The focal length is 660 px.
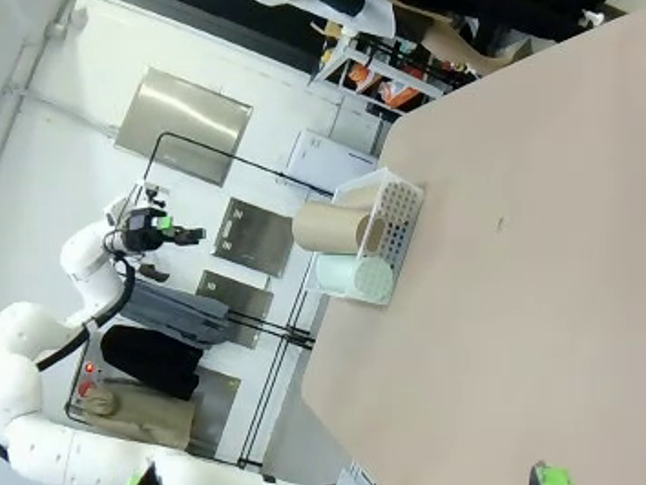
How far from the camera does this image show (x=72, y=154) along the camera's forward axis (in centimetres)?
401.3

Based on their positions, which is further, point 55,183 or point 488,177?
point 55,183

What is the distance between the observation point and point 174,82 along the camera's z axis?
13.606ft

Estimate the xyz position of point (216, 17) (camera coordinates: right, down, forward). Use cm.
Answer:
(-70.8, -149.9, 419.4)

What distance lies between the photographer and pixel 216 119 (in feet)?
13.814

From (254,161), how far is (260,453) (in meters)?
1.958

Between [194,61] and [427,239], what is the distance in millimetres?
3579

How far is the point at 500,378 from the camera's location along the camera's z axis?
635 millimetres

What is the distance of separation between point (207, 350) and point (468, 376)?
371.5 centimetres

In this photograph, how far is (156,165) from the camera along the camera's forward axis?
4.125m

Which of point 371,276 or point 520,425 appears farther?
point 371,276

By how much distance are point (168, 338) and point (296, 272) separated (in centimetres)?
93.4

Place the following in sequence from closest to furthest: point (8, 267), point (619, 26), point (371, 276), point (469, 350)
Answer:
point (619, 26) → point (469, 350) → point (371, 276) → point (8, 267)

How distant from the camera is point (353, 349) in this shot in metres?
1.081

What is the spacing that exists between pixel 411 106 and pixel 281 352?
5.902 feet

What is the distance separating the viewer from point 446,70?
3255mm

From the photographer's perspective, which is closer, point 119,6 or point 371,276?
point 371,276

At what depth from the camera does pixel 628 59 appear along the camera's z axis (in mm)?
602

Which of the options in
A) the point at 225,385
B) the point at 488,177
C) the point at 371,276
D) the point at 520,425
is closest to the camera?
the point at 520,425

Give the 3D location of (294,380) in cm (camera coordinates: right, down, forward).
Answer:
(-18.9, 90.8, 430.9)

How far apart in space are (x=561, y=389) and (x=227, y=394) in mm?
3950

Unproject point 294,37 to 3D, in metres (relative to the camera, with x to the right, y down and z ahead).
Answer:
(-0.192, -1.377, 4.300)

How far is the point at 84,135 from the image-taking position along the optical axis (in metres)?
4.029
